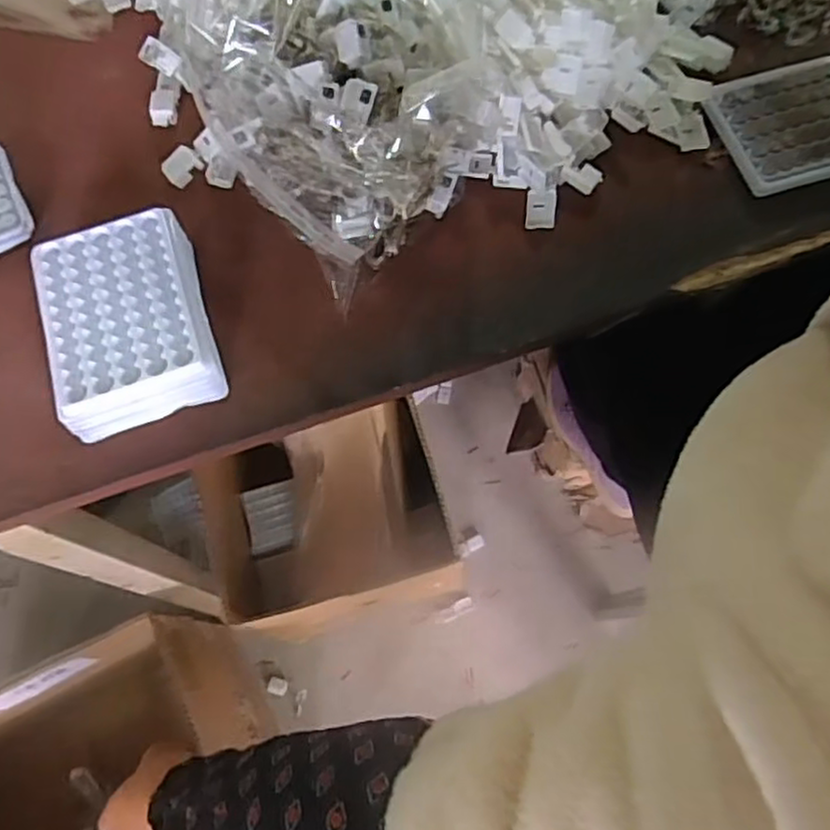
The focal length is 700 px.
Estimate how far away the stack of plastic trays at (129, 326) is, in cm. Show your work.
Endpoints: (95, 227), (147, 425)
Physical span ≈ 13.0 cm
Apparent span = √((147 − 95)² + (425 − 227)²) = 205 px
Distance = focal length × physical span ÷ apparent span = 700 × 13.0 ÷ 205 = 44.4 cm
